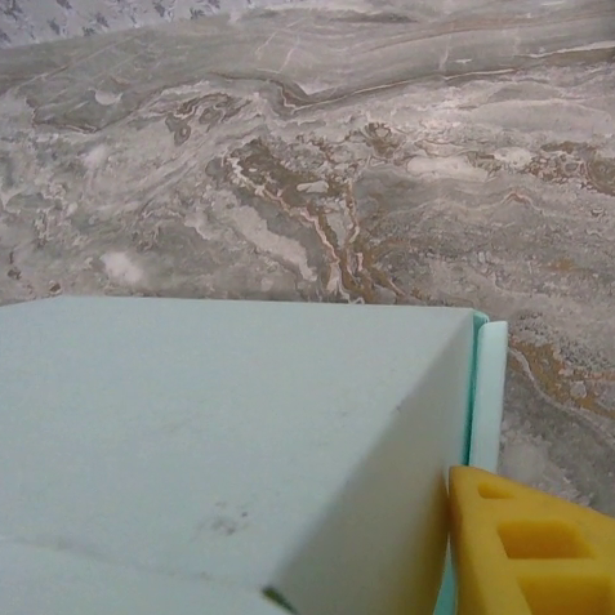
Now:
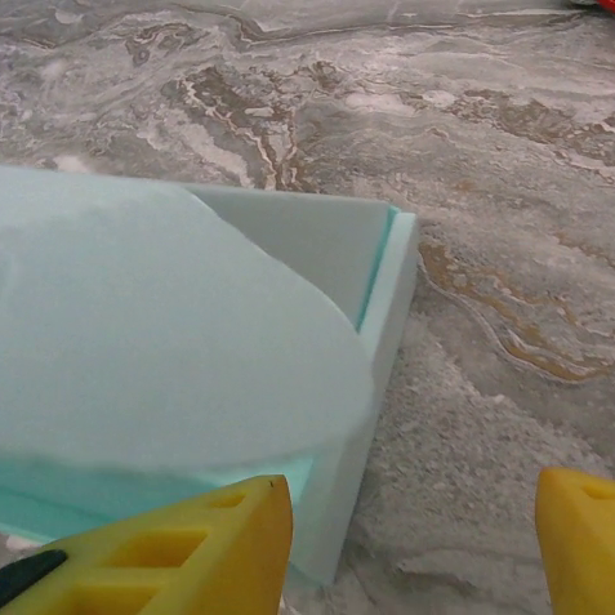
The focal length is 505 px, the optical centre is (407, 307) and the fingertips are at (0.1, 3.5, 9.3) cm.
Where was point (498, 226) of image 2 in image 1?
[612, 314]
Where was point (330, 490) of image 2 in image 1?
out of view
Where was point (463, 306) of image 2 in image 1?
[588, 424]
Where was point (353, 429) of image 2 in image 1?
out of view
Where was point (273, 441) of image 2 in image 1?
out of view
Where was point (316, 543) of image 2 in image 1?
out of view
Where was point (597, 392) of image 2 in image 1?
out of view
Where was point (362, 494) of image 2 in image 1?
out of view
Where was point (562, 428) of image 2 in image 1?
out of view
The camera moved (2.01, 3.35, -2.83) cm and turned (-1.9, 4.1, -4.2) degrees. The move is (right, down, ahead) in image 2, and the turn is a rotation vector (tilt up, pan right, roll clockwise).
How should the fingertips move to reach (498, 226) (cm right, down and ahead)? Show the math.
Same point in image 1: (612, 314)
Lens distortion: small
Corrected for the turn = (612, 314) rotated by (1.9, -4.1, 4.2) degrees = (571, 311)
Shift in y = 311 - 226 = 85 px
Pixels from centre = 311 - 307 = 4 px
Depth = (focal length * move down - pixels from centre * move ahead) / shift = (505 * 3.35 - 4 * (-2.83)) / 85 = (1691.75 - (-11.32)) / 85 = 1703.07 / 85 = 20.0 cm
Right of the camera = (x - centre x) * depth / focal length = (498 - 407) * 20.0 / 505 = 3.6 cm
Down from the camera = (y - centre y) * depth / focal length = (226 - 307) * 20.0 / 505 = -3.2 cm
From the fingertips = (right, down, depth) - fingertips = (3.6, -3.2, 20.0) - (0.1, 3.5, 9.3) = (3.5, -6.7, 10.7) cm
Between the fingers? no
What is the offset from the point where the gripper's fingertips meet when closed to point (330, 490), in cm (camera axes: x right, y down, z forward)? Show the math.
Same point in image 1: out of view, so can't triangulate
Estimated depth: about 12.8 cm
Right of the camera = (x - centre x) * depth / focal length = (330 - 407) * 12.8 / 505 = -2.0 cm
Down from the camera = (y - centre y) * depth / focal length = (490 - 307) * 12.8 / 505 = 4.6 cm
From the fingertips = (right, down, depth) - fingertips = (-2.0, 4.6, 12.8) - (0.1, 3.5, 9.3) = (-2.1, 1.1, 3.5) cm
Between the fingers? no
